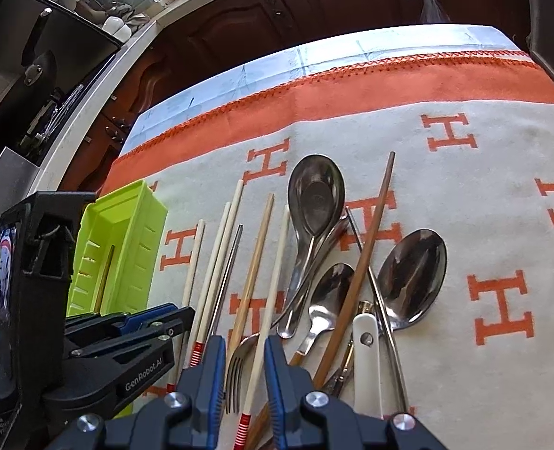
Operator: I'd like the distance from the camera to point [252, 56].
Robot: Its depth is about 782 mm.
Operator: Tell me the distance from the viewpoint to point [439, 158].
Robot: Its depth is about 205 mm.
Operator: Find the depth of point [150, 266].
Robot: 266 mm from the camera.
Operator: How far off is point [305, 121] from whoever took this picture?
Robot: Point [305, 121] sits about 279 mm away.
Operator: Between point [252, 56] and point [150, 266], how far is it?
Robot: I'd say 768 mm.
Operator: In three-dimensional space, how far apart are point [439, 158] and point [382, 119]?
Robot: About 68 mm apart.
